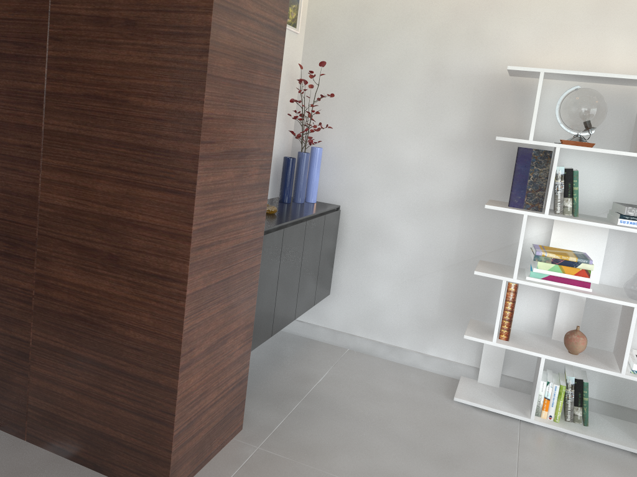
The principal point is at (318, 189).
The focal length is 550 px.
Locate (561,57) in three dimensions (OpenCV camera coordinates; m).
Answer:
(1.31, -0.71, 2.96)

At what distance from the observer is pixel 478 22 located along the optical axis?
3.10m

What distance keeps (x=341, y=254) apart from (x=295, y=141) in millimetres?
791

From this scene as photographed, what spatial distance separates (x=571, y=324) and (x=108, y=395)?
237cm

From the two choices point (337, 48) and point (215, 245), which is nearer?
point (215, 245)

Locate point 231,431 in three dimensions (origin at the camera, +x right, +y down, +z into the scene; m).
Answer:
(-0.38, 1.06, 2.41)

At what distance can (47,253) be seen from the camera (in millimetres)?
2119

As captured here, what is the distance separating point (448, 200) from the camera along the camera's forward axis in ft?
10.6

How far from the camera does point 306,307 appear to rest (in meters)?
3.16

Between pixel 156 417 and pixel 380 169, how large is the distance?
6.37 ft

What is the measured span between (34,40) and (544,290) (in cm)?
279

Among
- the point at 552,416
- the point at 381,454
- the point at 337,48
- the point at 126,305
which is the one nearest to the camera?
the point at 126,305

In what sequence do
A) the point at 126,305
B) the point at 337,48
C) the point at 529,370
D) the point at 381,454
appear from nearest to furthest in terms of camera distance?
the point at 126,305 < the point at 381,454 < the point at 529,370 < the point at 337,48

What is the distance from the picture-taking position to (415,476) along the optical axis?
91.4 inches

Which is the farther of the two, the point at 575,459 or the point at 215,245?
the point at 575,459

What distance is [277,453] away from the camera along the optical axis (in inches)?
93.2

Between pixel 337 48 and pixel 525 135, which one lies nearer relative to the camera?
pixel 525 135

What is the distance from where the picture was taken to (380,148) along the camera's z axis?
3367 mm

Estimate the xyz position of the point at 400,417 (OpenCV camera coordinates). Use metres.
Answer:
(0.41, 1.15, 2.78)

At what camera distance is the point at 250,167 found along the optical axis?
7.15 ft

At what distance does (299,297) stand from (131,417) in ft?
3.89

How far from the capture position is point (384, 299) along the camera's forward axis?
3.43 m

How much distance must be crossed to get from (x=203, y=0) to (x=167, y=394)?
1367mm
